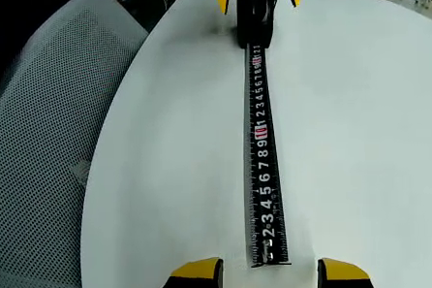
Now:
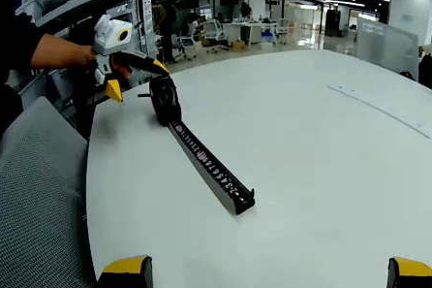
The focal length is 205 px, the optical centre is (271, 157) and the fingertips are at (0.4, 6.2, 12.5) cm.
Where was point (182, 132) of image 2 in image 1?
[257, 66]
